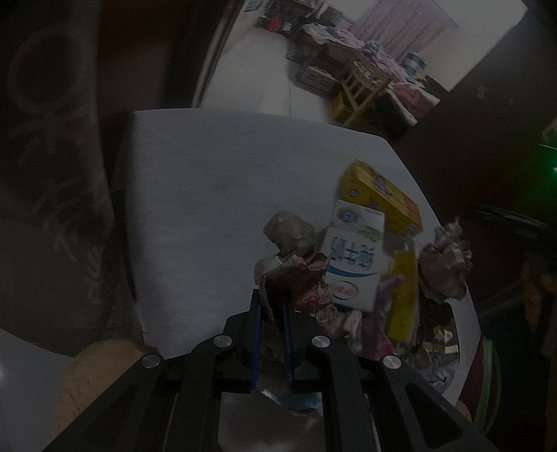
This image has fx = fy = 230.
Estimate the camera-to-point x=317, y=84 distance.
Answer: 65.1 inches
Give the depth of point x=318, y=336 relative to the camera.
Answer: 3.0 inches
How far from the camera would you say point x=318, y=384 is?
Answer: 2.4 inches
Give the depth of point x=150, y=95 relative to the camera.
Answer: 9.8 inches
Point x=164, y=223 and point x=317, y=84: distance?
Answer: 76.9 inches
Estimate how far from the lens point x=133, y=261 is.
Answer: 5.7 inches
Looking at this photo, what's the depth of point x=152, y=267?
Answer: 5.7 inches
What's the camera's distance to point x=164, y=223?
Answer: 6.4 inches
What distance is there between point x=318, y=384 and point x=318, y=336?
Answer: 0.7 inches
